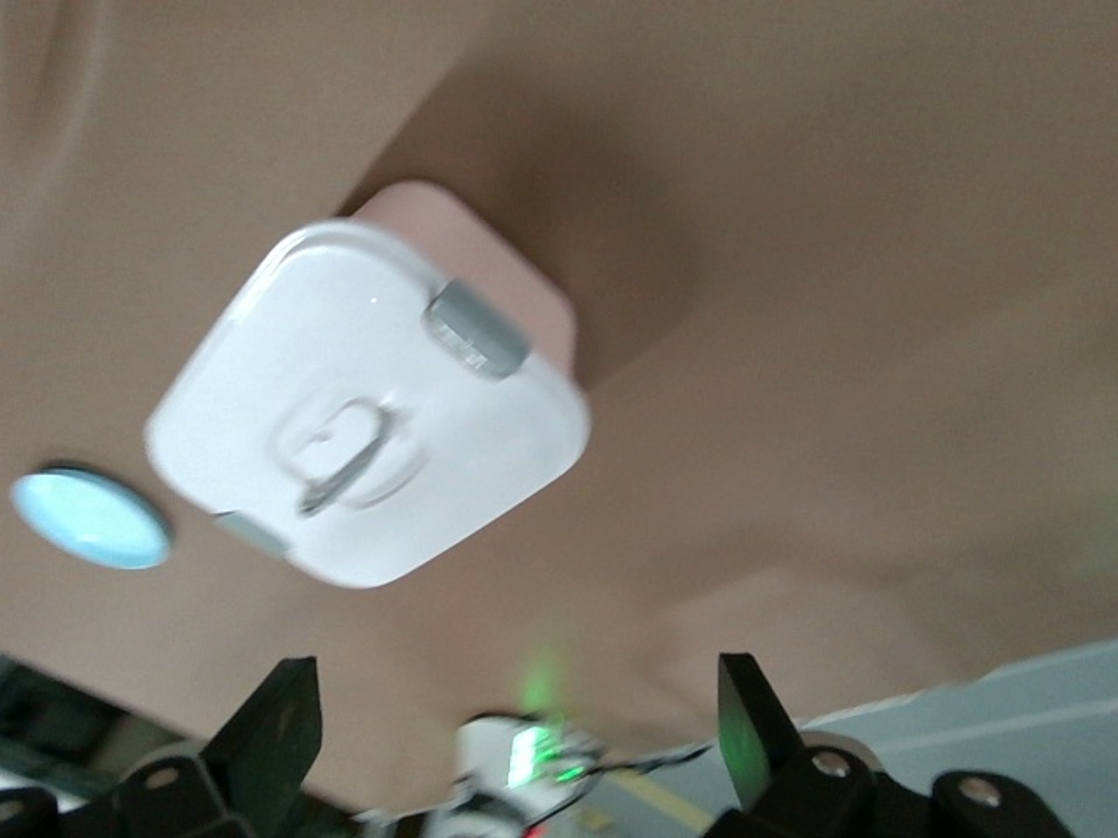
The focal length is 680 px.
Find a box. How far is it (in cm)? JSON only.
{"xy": [378, 402], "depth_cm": 46.0}
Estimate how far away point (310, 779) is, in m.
1.464
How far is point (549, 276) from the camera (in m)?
0.551
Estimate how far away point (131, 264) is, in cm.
60.3
